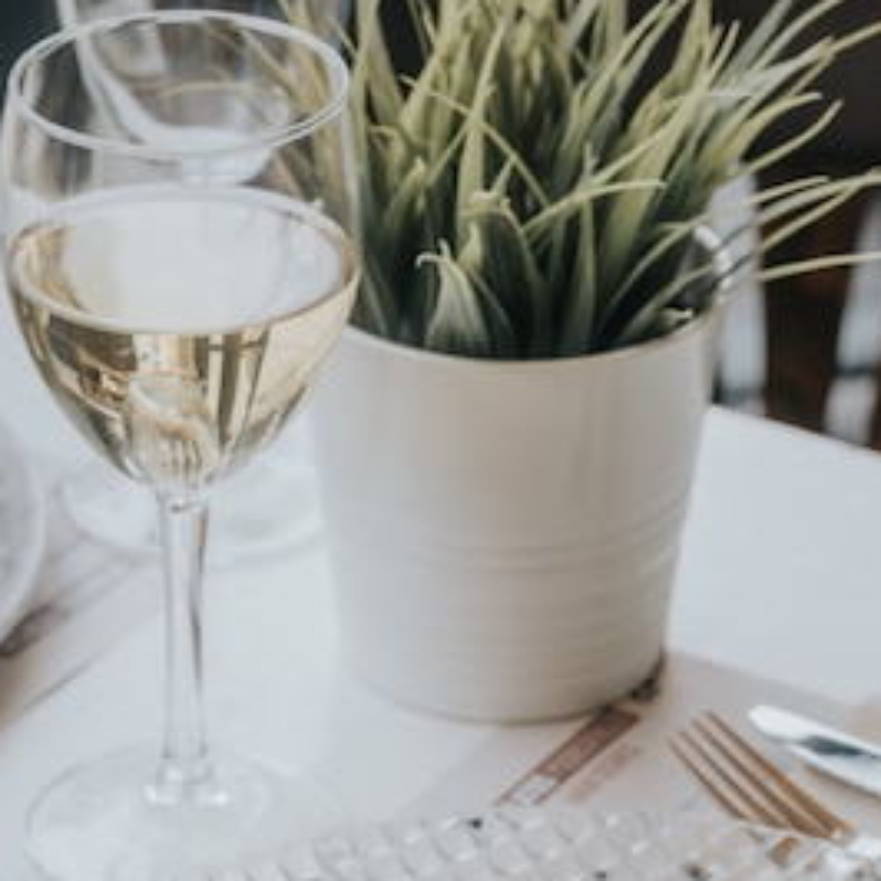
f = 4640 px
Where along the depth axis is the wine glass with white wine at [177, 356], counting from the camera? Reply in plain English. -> The distance from the camera to the wine glass with white wine at [177, 356] is 1083 mm.
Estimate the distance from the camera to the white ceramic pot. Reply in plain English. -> The image puts the white ceramic pot at a depth of 1182 mm.
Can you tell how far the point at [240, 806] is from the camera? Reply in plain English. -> In camera coordinates, the point at [240, 806] has a depth of 1174 mm.
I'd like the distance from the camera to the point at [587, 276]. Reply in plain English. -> The distance from the camera to the point at [587, 276] is 1156 mm.
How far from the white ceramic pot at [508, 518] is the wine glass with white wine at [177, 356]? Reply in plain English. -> A straight line from the wine glass with white wine at [177, 356] to the white ceramic pot at [508, 518] would be 130 mm long.
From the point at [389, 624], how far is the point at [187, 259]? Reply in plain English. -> The point at [389, 624] and the point at [187, 259] are 141 mm apart.
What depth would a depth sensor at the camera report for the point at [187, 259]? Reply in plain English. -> The point at [187, 259] lies at roughly 1108 mm from the camera.
